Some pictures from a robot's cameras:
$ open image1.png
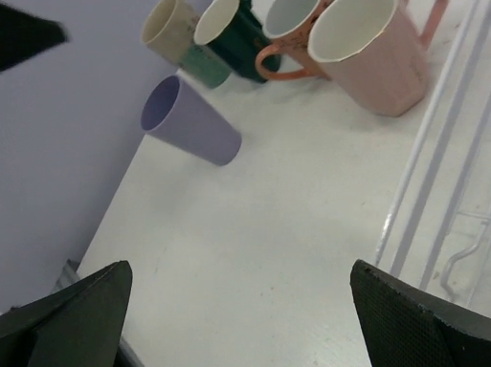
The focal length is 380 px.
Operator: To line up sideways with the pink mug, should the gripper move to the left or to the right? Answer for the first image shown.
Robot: Right
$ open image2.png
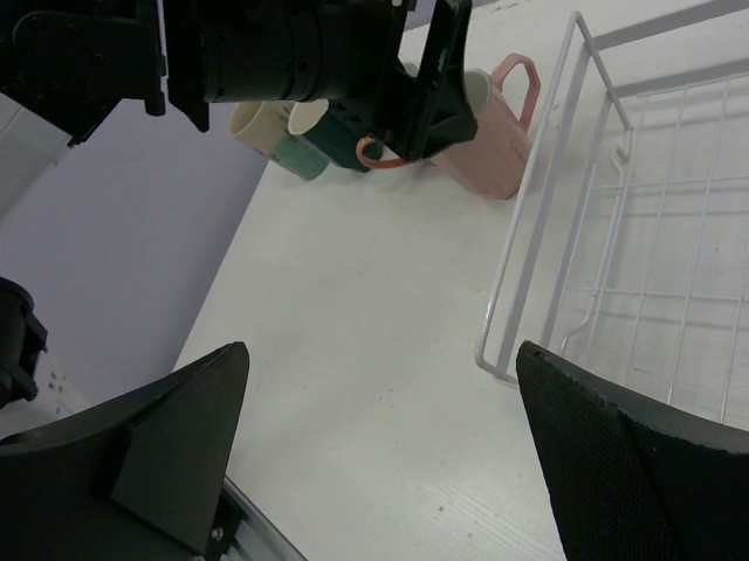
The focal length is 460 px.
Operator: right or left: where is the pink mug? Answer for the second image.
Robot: Right
